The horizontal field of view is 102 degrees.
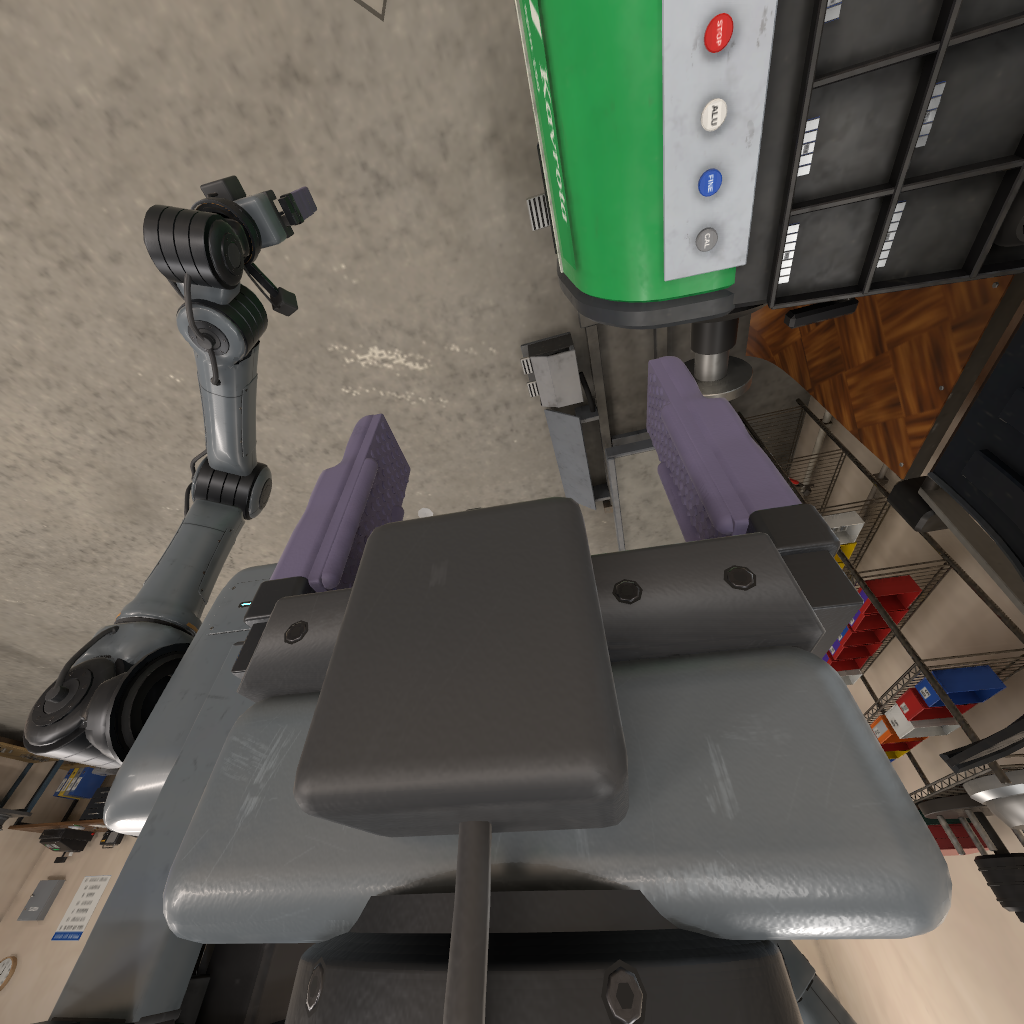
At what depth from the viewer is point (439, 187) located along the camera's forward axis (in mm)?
1345

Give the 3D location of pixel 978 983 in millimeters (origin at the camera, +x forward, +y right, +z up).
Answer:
(1579, 1795, -1814)

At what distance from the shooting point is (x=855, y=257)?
1.991 feet

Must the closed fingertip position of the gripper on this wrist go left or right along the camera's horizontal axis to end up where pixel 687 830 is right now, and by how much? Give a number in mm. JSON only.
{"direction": "right", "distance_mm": 18}

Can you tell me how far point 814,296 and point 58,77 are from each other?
203.4 cm

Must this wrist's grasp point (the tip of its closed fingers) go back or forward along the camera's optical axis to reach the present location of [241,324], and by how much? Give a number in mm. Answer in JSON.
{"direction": "forward", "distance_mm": 321}

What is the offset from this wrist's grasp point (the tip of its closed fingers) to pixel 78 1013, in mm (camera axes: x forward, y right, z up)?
(84, -253, -325)

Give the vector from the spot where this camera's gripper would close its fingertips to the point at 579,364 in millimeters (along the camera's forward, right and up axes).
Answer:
(1631, 292, 607)

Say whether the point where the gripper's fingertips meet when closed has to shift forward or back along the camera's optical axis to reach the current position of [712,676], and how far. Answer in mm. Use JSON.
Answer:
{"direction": "back", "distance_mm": 98}

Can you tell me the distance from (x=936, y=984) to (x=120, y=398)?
454.3 centimetres

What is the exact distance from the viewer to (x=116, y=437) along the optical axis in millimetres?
2030

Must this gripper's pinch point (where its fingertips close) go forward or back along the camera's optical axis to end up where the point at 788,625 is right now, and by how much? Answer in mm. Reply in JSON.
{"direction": "back", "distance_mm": 95}

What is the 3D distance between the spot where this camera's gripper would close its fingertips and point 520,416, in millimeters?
1864

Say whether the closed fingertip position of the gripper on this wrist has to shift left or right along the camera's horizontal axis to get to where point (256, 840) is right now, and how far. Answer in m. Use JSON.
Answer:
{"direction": "left", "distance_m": 0.035}

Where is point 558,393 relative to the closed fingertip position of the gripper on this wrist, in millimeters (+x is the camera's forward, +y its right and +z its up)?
(1536, 190, 453)

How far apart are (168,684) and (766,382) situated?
2215 mm

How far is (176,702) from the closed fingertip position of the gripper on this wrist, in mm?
480

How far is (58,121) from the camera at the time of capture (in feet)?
4.014

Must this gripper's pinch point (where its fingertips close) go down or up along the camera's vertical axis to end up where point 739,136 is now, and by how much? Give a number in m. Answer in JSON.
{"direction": "up", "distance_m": 0.455}

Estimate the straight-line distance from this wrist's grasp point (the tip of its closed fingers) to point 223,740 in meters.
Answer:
0.371
